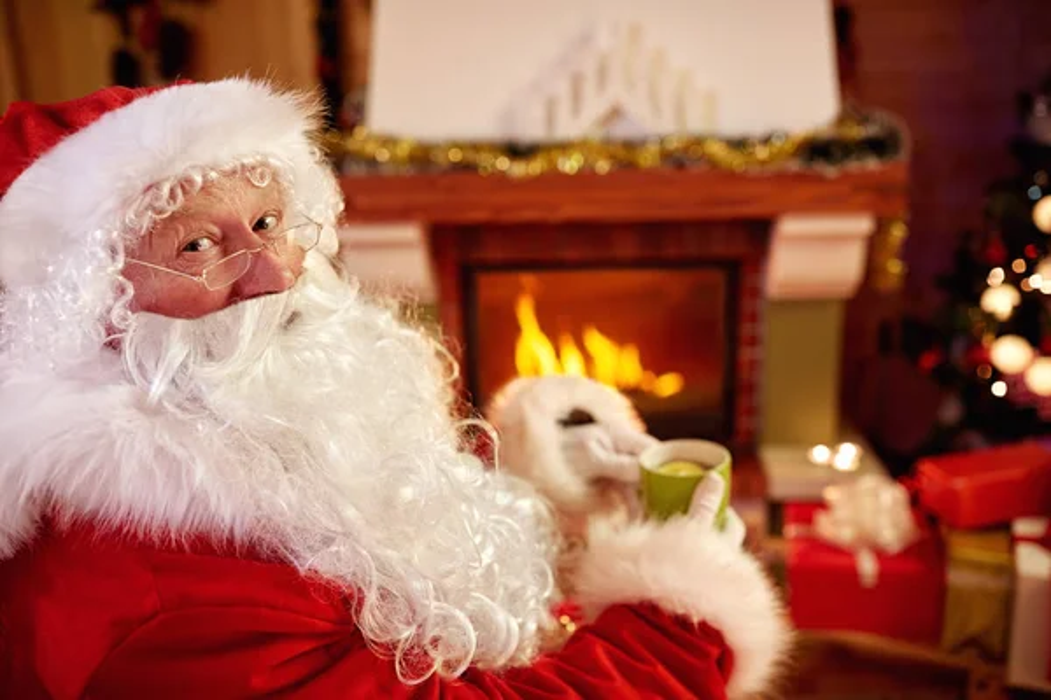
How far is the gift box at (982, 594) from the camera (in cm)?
188.6
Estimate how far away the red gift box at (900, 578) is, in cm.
192.8
